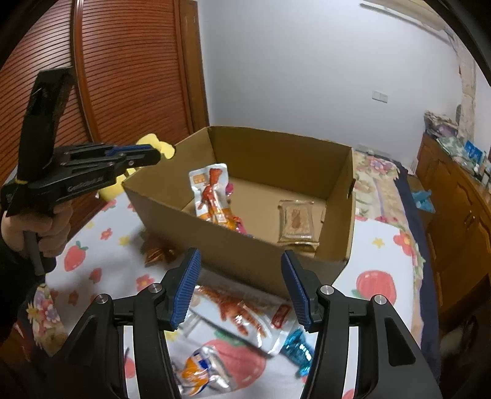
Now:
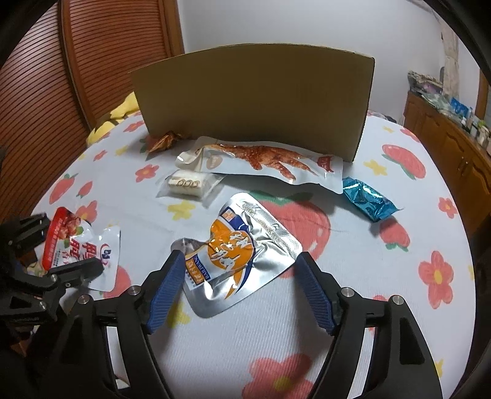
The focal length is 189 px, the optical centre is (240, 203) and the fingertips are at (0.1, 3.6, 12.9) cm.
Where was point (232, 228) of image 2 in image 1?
[198, 365]
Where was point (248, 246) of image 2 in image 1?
[205, 378]
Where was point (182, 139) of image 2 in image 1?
[174, 255]
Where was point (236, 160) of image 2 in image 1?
[210, 304]
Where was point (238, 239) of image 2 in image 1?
[200, 374]
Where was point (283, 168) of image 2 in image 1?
[241, 325]
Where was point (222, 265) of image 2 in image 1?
[188, 383]
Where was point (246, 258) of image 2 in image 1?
[202, 383]
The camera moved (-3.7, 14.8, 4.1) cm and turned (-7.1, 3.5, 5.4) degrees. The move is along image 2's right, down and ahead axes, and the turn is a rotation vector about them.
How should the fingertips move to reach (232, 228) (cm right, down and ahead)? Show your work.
In image 1: (198, 365)
Lens distortion: too large to triangulate
Depth ≈ 13.2 cm
Right of the camera = (x - centre x) · depth / focal length = (232 - 240) · 13.2 / 189 = -0.6 cm
Down from the camera = (y - centre y) · depth / focal length = (228 - 203) · 13.2 / 189 = 1.7 cm
From the fingertips = (right, down, depth) - fingertips = (-0.6, 1.7, 13.2) - (0.1, 3.6, 12.9) = (-0.7, -1.9, 0.3) cm
Is that point where the fingertips would close? maybe
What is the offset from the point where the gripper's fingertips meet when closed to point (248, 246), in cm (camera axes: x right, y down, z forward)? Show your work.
In image 1: (205, 378)
Lens distortion: too large to triangulate
Depth ≈ 12.4 cm
Right of the camera = (x - centre x) · depth / focal length = (248 - 240) · 12.4 / 189 = 0.5 cm
Down from the camera = (y - centre y) · depth / focal length = (246 - 203) · 12.4 / 189 = 2.8 cm
From the fingertips = (right, down, depth) - fingertips = (0.5, 2.8, 12.4) - (0.1, 3.6, 12.9) = (0.4, -0.8, -0.5) cm
Is that point where the fingertips would close? yes
